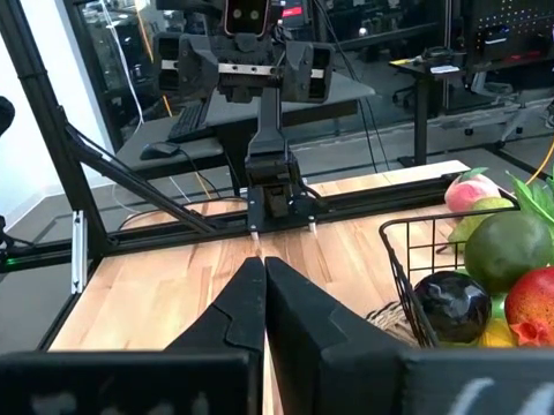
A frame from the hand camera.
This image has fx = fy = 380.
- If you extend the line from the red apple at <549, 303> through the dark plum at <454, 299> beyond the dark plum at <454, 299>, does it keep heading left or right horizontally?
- left
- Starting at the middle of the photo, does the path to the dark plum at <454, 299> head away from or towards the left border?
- away from
